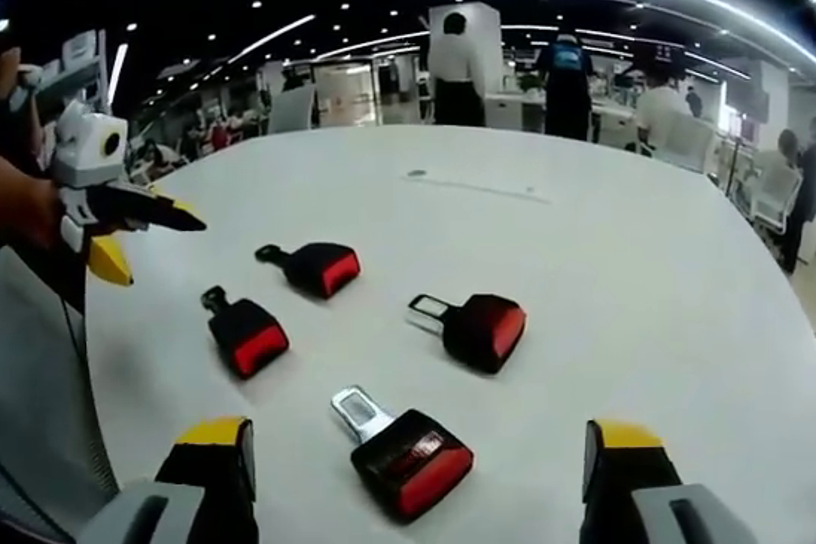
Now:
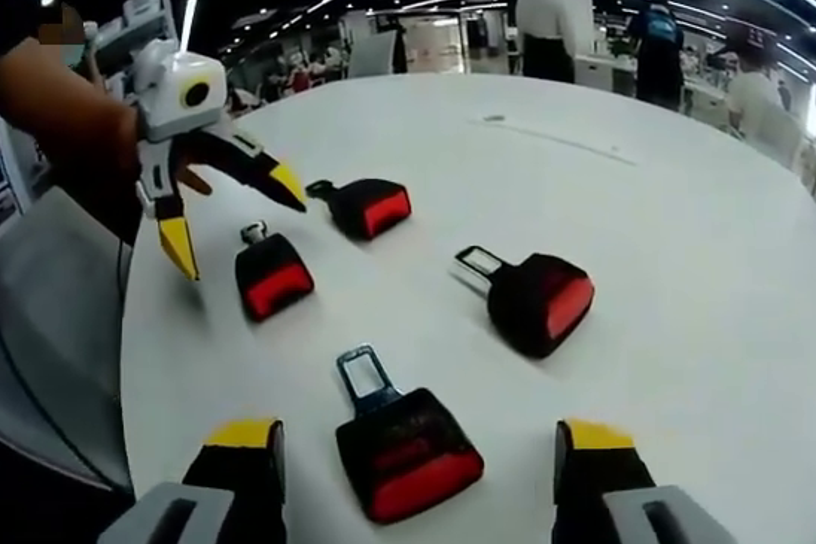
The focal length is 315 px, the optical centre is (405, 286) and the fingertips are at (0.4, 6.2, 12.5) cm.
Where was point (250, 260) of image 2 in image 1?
[226, 325]
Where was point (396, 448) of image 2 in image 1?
[403, 456]
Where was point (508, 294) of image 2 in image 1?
[458, 329]
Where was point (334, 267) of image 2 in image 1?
[301, 325]
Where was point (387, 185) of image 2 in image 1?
[337, 248]
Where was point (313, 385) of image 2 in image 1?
[313, 427]
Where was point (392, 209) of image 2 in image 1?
[344, 269]
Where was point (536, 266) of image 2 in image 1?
[477, 304]
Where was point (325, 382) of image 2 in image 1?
[324, 422]
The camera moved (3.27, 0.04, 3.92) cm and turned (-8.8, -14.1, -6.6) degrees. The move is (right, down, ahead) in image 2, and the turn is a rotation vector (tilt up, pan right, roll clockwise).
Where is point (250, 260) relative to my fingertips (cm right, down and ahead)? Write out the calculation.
Same point in image 1: (226, 325)
Lens distortion: too large to triangulate
Depth by eye ≈ 23.0 cm
Right of the camera ≈ -12.4 cm
Down from the camera ≈ -2.1 cm
Offset = (right, down, depth) − fingertips = (-12.4, -2.1, 23.0) − (0.4, 6.2, 12.5) = (-12.8, -8.3, 10.5) cm
Is that point where the fingertips would close? no
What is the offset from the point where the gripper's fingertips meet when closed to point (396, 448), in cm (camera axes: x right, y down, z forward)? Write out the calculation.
Same point in image 1: (403, 456)
Lens distortion: noticeable, but triangulation still works here
Corrected for the turn = (403, 456) rotated by (8.8, 14.1, 6.6) degrees = (463, 404)
Parallax in x = 463 − 396 = 67 px
Pixels from centre = 463 − 405 = 58 px
Depth = (focal length × move right − pixels from centre × move ahead) ÷ parallax = (315 × 3.27 − 58 × 3.92) ÷ 67 = (1030.05 − 227.36) ÷ 67 = 802.69 ÷ 67 = 12.0 cm
Right of the camera ≈ -0.4 cm
Down from the camera ≈ 6.8 cm
Offset = (right, down, depth) − fingertips = (-0.4, 6.8, 12.0) − (0.4, 6.2, 12.5) = (-0.8, 0.6, -0.5) cm
Is that point where the fingertips would close? yes
